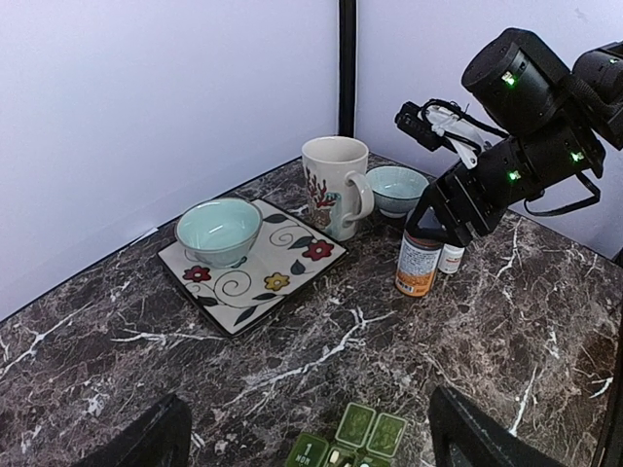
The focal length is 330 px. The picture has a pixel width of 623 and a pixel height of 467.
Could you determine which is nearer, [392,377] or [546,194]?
[392,377]

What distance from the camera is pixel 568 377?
11.33 inches

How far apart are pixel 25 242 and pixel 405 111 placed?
56.3 centimetres

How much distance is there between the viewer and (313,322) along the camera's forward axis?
39.2 centimetres

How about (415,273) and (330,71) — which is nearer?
(415,273)

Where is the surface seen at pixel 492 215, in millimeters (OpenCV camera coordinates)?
(173, -18, 273)

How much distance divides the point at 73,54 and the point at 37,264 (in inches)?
13.08

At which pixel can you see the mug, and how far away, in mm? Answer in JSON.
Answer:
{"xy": [331, 185], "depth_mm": 437}

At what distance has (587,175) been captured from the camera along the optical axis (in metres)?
0.458

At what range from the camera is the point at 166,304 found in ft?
1.370

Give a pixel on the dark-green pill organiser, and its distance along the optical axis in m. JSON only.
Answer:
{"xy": [365, 436], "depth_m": 0.256}

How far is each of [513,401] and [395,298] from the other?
0.650 feet

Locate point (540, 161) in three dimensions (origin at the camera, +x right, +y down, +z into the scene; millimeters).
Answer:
(189, -59, 216)

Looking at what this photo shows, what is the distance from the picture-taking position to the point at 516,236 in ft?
1.633

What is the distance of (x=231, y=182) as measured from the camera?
67.0 cm

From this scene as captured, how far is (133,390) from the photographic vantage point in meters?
0.315

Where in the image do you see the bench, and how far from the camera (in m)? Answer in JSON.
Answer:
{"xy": [506, 321], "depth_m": 0.368}

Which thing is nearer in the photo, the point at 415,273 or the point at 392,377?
the point at 392,377

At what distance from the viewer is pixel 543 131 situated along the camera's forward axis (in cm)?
20.5

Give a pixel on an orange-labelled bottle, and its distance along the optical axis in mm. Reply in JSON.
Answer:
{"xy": [419, 265], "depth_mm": 378}

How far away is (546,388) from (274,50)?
28.17 inches
